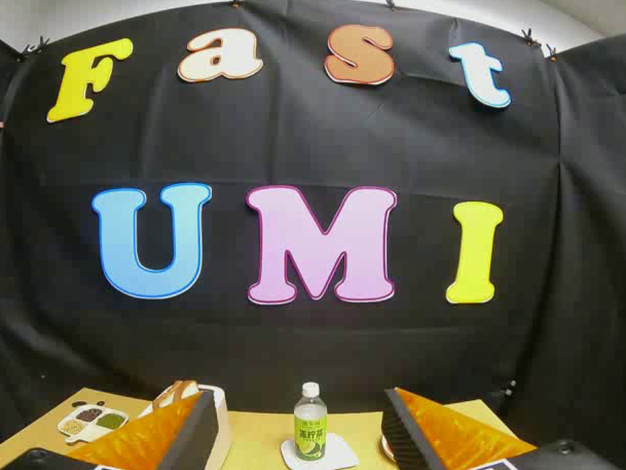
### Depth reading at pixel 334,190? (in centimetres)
74.4

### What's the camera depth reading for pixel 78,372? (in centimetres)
74.5

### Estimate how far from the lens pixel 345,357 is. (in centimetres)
75.6

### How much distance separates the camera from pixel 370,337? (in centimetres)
75.8

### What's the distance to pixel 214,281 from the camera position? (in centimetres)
74.1

